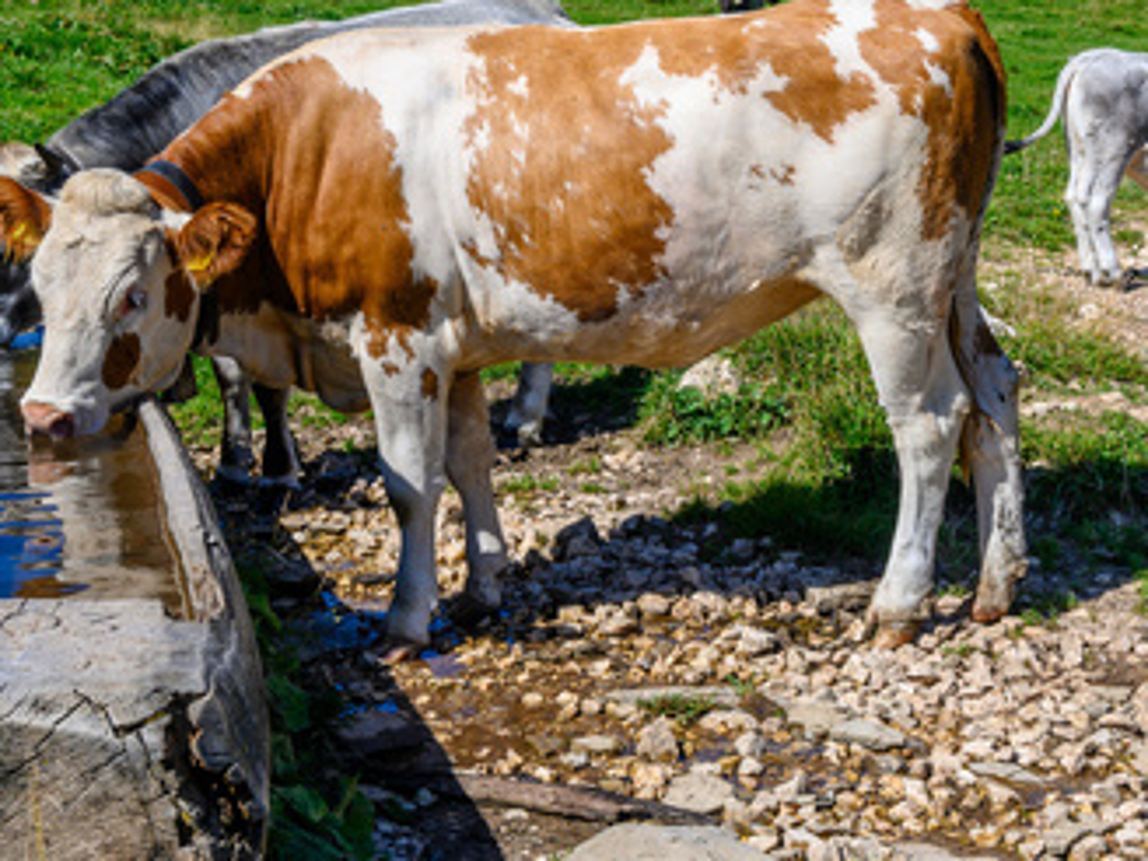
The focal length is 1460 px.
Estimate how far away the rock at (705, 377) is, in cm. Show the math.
Opposite edges: (677, 383), (741, 383)
True size ≈ 35.5 cm
Size in pixels = 741 - 677 = 64 px
Distance from the camera = focal length * true size / size in pixels = 1460 * 35.5 / 64 = 809.8 cm
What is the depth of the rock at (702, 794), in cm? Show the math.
Opposite edges: (669, 781), (734, 799)
True size ≈ 21.2 cm
Size in pixels = sqrt((734 - 669)^2 + (799 - 781)^2) = 67 px
Distance from the camera = focal length * true size / size in pixels = 1460 * 21.2 / 67 = 462.0 cm
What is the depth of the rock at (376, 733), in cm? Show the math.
Opposite edges: (339, 740), (422, 725)
True size ≈ 27.9 cm
Size in pixels = sqrt((422 - 339)^2 + (740 - 725)^2) = 84 px
Distance from the camera = focal length * true size / size in pixels = 1460 * 27.9 / 84 = 484.9 cm
